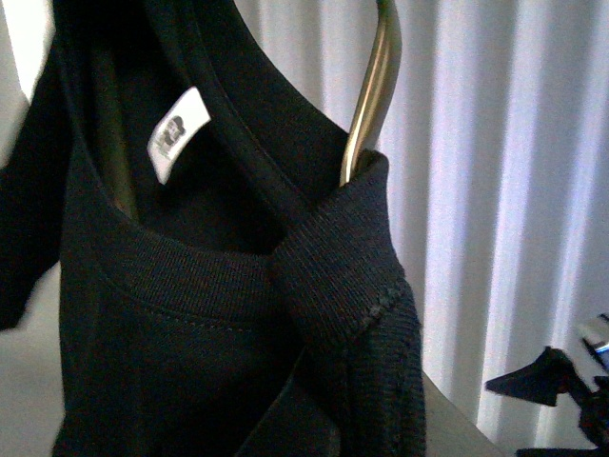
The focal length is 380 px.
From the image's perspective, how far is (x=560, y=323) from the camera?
3.022 feet

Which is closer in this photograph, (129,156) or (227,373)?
(227,373)

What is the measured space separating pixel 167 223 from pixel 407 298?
8.3 cm

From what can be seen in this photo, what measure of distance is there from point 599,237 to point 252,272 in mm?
998

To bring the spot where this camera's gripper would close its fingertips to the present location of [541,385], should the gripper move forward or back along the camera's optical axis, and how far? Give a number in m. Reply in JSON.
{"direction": "forward", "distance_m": 0.266}

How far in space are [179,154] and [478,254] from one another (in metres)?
0.93

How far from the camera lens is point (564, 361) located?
14.33 inches

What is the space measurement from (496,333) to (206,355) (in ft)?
3.54

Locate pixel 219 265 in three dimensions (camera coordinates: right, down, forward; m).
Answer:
(-0.019, 0.007, 0.085)

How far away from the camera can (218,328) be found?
0.278 ft

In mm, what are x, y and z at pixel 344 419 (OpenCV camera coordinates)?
(7, 33, 67)

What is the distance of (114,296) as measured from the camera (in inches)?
3.52

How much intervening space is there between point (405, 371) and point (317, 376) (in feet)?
0.05

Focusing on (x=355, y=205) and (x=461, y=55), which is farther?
(x=461, y=55)

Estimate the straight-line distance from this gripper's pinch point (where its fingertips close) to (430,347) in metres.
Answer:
1.12

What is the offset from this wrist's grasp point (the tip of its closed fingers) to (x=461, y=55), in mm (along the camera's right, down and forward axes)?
(309, -382, 666)

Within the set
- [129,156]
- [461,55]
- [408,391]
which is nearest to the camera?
[408,391]

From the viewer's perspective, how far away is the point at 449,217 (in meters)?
0.91

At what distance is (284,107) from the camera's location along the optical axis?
9.7cm

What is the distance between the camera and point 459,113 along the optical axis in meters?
0.81

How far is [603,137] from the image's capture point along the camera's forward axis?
0.76m

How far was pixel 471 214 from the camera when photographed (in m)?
0.89

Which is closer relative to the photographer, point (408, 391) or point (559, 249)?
point (408, 391)

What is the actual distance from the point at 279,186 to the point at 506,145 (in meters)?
0.87

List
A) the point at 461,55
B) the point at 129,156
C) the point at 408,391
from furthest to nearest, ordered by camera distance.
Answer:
1. the point at 461,55
2. the point at 129,156
3. the point at 408,391

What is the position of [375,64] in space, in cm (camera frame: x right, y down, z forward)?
(1.6, -3.7, 8.2)

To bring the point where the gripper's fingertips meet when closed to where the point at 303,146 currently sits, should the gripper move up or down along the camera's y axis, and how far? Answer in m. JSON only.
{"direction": "up", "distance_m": 0.040}
